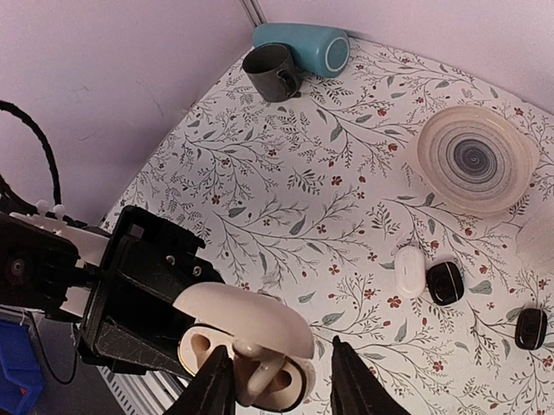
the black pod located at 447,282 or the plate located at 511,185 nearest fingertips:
the black pod
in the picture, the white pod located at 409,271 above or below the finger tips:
above
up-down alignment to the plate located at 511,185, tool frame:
down by 3cm
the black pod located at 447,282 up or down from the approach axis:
down
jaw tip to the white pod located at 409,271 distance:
29cm
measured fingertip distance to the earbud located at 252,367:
1cm
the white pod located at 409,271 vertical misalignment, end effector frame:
down by 13cm
